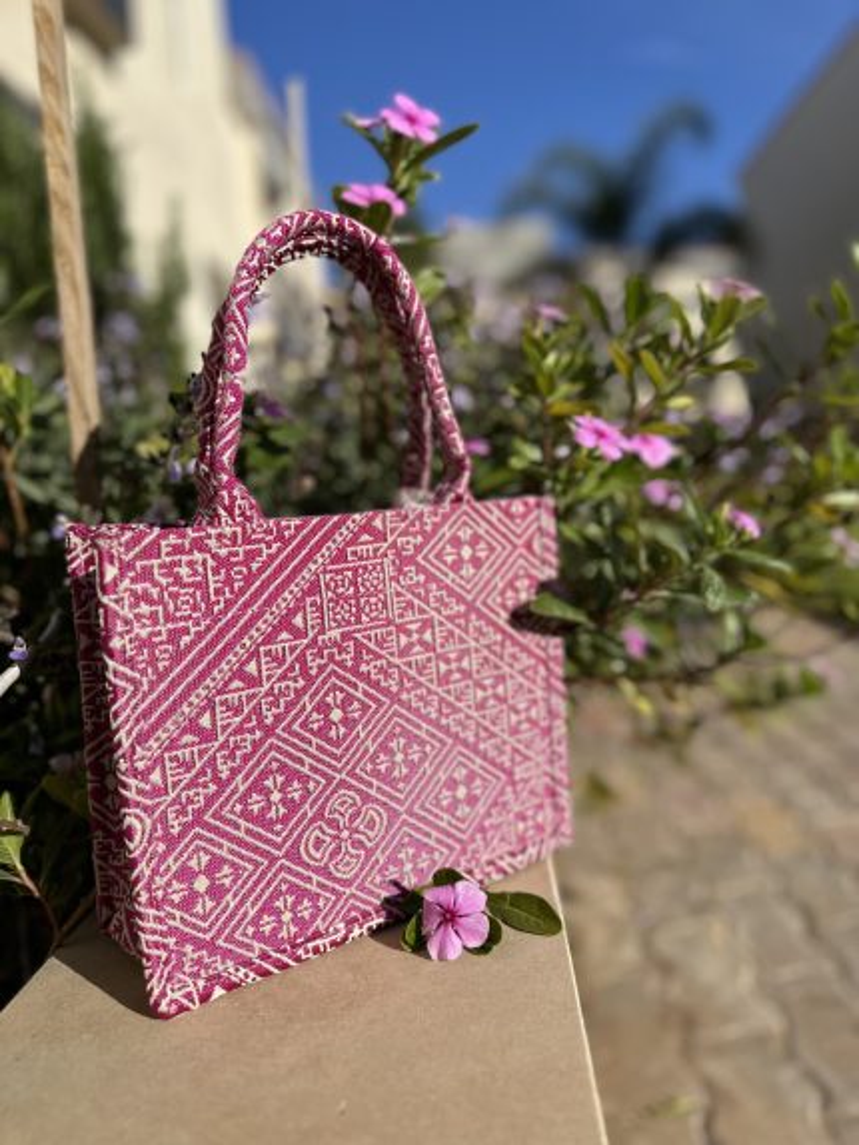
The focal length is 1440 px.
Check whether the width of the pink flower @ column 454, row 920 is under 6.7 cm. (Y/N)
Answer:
Y
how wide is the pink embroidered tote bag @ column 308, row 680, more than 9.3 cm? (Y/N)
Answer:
Y
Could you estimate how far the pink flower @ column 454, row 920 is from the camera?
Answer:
69.0 cm
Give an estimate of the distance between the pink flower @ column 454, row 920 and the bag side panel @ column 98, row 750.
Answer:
18.8 cm
